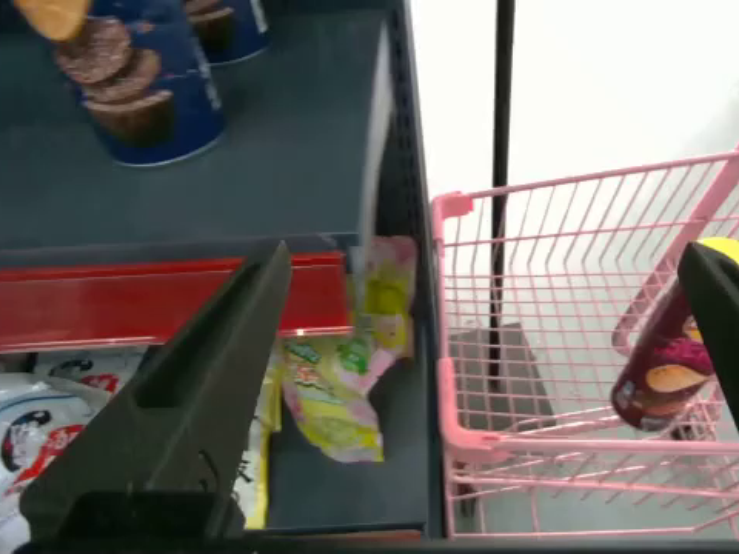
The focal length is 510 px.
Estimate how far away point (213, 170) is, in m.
0.259
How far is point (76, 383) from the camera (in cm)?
57.4
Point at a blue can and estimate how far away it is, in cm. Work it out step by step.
Position in the image: (131, 62)
Opposite edges: (82, 104), (201, 52)
Span in the image = √((201 − 82)² + (104 − 52)²) = 130 px
Real span ≈ 5.9 cm
Depth = focal length × real span / span in the image = 510 × 5.9 / 130 = 23.1 cm
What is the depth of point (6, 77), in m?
0.361
